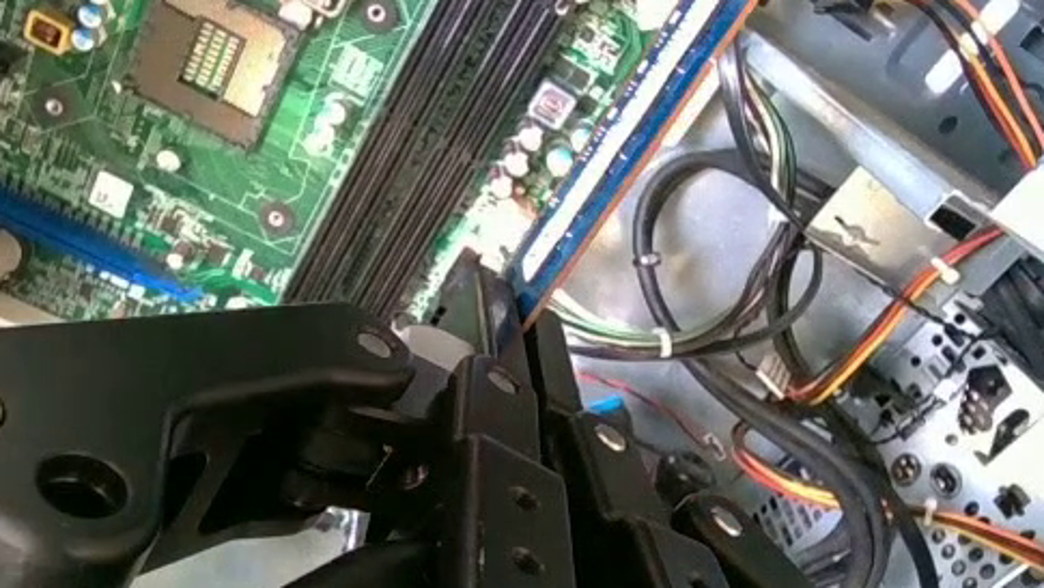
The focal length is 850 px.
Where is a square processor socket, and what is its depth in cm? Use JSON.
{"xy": [214, 57], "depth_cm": 25.7}
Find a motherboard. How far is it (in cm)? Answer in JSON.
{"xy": [97, 78], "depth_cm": 26.1}
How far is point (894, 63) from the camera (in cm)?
26.1
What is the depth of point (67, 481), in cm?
7.1
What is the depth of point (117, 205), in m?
0.283
